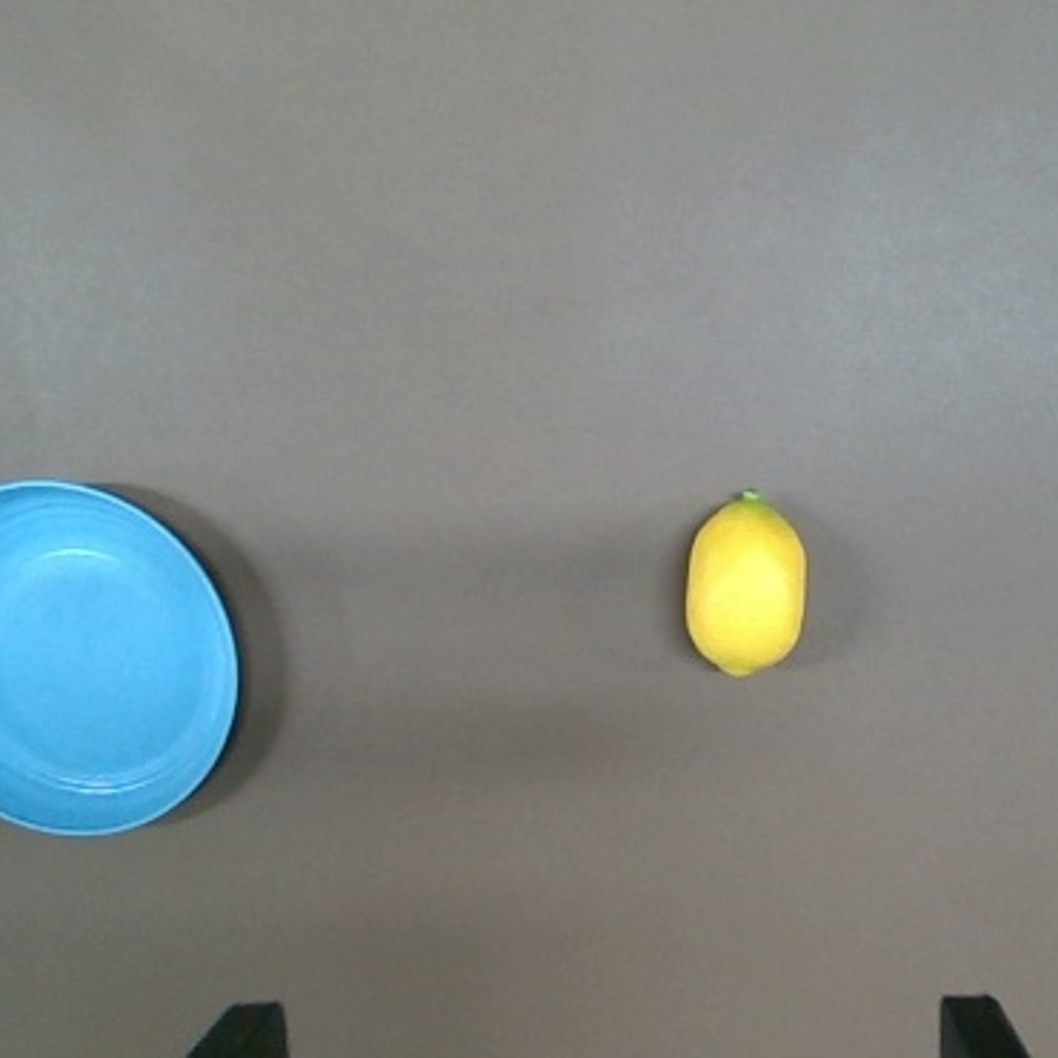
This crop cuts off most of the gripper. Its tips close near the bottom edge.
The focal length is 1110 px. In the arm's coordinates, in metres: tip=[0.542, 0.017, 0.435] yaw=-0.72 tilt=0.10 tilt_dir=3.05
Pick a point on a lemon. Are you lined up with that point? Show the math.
Lemon: pixel (744, 599)
Where the gripper would land: (720, 601)
Gap right in the picture ≈ 0.012 m
Gap up in the picture ≈ 0.001 m
Picture right, in the arm's axes = (cos(yaw), sin(yaw)) = (cos(-0.72), sin(-0.72)) = (0.752, -0.659)
Picture up, in the arm's axes = (-sin(yaw), cos(yaw)) = (0.659, 0.752)
Move = gap right × picture right + gap up × picture up = 0.012 × (0.752, -0.659) + 0.001 × (0.659, 0.752) = (0.010, -0.007) m
Target = tip + move = (0.542, 0.017) + (0.010, -0.007) = (0.552, 0.010) m
Distance to move = √(0.010² + (-0.007)²) = 0.012 m
Lined up (within 0.02 m)? 0.012 < 0.02, so yes
